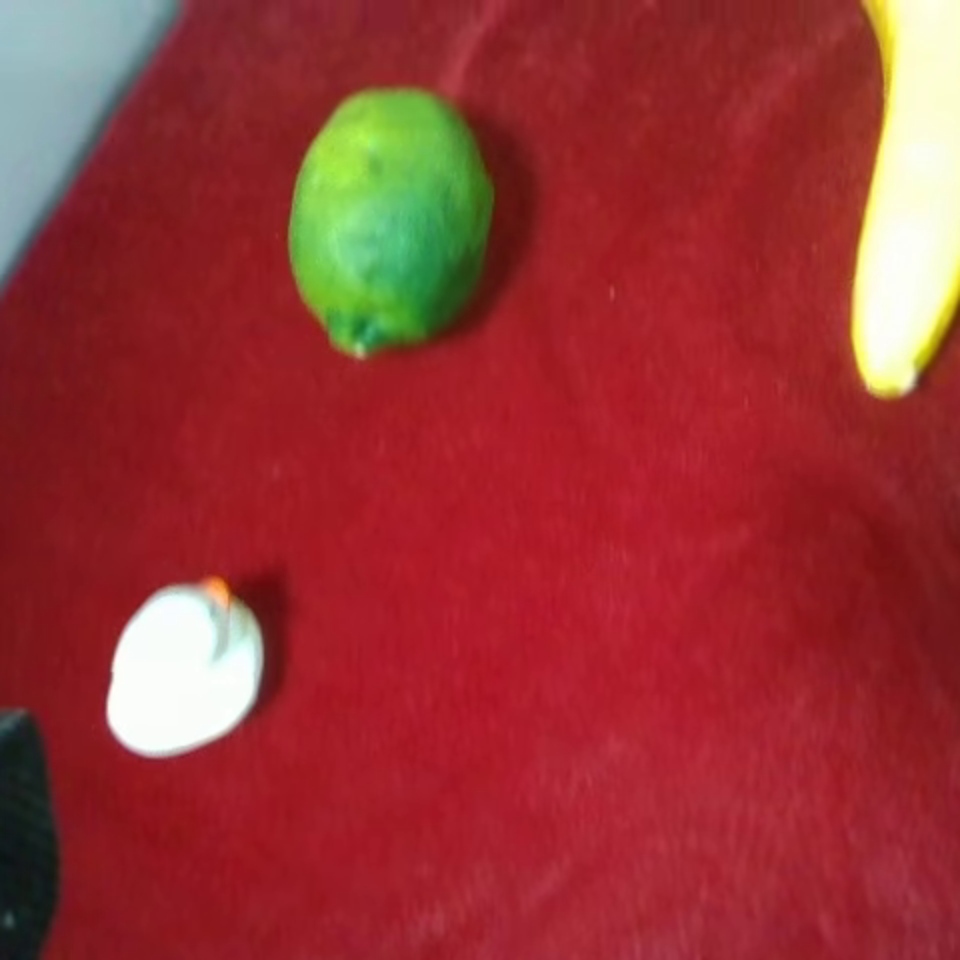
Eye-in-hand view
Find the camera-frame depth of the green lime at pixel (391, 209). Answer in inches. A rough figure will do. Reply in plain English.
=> About 14 inches from the camera.
